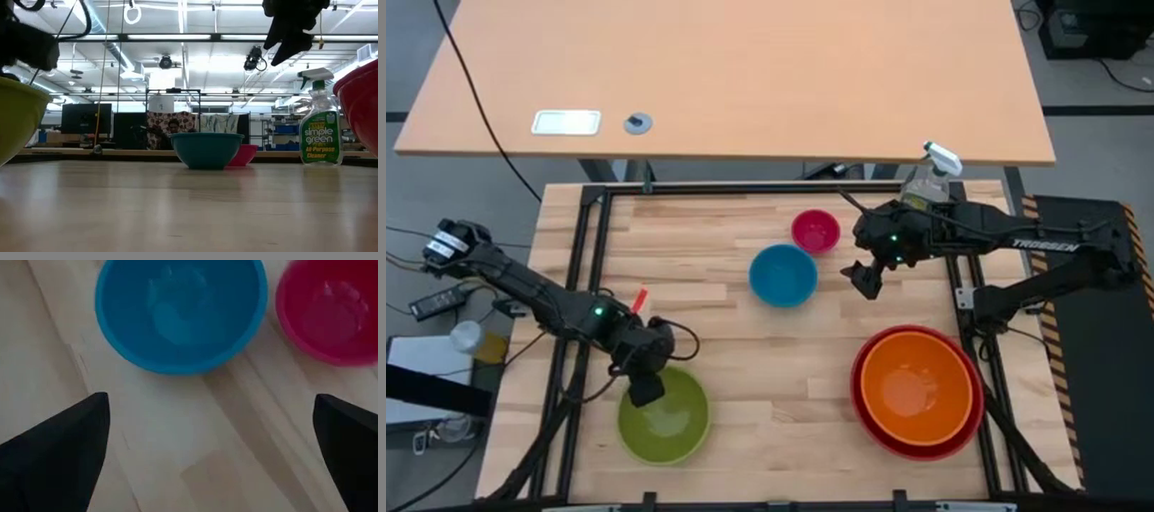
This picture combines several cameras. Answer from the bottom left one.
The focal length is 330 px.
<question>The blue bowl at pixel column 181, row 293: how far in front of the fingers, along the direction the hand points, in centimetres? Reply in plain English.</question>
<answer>About 25.7 cm along the axis.</answer>
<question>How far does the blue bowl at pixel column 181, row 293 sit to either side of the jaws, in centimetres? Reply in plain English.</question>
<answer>Should be 1.0 cm left.</answer>
